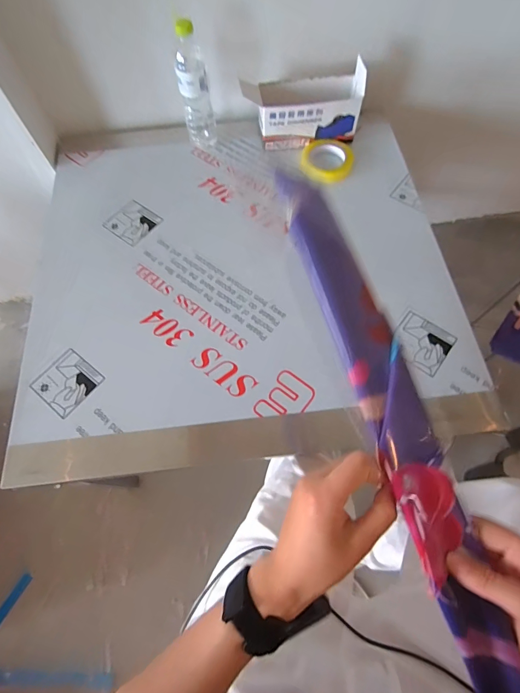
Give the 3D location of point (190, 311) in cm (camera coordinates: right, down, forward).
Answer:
(-12.8, -6.5, 65.3)

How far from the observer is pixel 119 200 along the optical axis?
76.7 centimetres

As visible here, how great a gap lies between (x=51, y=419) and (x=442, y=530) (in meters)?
0.563

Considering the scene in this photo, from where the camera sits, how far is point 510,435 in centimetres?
76.1

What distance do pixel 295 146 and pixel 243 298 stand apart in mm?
415

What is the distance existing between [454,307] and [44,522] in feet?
3.519

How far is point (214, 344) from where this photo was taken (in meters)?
0.628

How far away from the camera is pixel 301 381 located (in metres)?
0.593

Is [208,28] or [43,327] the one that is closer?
[43,327]

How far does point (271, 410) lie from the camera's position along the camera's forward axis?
57.4cm

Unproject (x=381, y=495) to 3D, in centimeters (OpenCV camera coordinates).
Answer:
(9.4, 11.5, 27.6)

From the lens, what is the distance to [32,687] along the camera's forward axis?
0.763m

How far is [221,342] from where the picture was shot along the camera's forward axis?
62.8cm

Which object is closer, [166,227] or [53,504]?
[166,227]

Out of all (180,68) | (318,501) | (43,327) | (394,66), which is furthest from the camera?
(394,66)

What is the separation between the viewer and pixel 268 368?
603mm

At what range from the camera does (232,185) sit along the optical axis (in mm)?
783

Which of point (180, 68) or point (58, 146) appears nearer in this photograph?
point (180, 68)

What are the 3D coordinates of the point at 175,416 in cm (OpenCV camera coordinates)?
(-13.6, 11.3, 57.5)

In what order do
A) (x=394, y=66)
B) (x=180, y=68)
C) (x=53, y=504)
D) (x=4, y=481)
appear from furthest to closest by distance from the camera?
1. (x=53, y=504)
2. (x=394, y=66)
3. (x=180, y=68)
4. (x=4, y=481)

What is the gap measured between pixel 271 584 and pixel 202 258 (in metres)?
0.569

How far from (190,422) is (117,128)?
0.796m

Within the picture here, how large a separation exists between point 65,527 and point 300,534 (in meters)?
0.882
